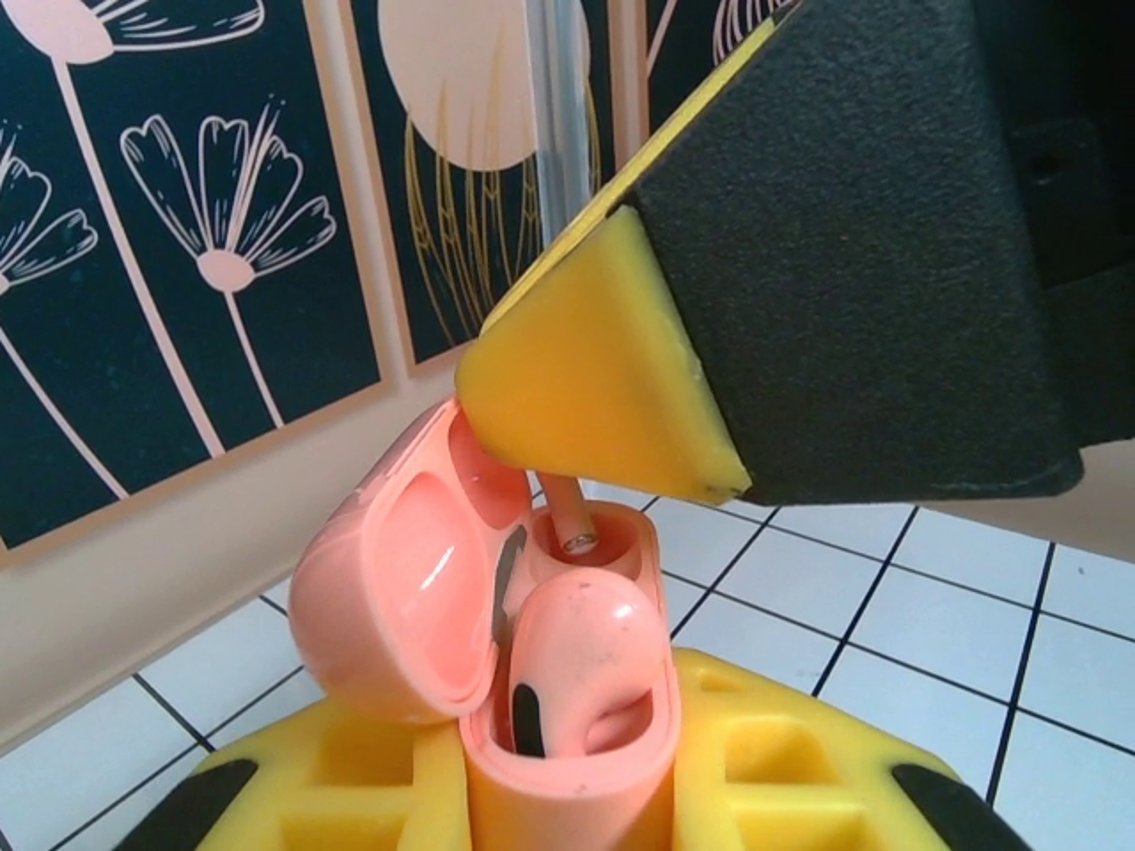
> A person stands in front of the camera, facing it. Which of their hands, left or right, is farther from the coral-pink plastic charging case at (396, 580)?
Left.
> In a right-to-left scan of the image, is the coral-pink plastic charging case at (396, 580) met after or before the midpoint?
After.
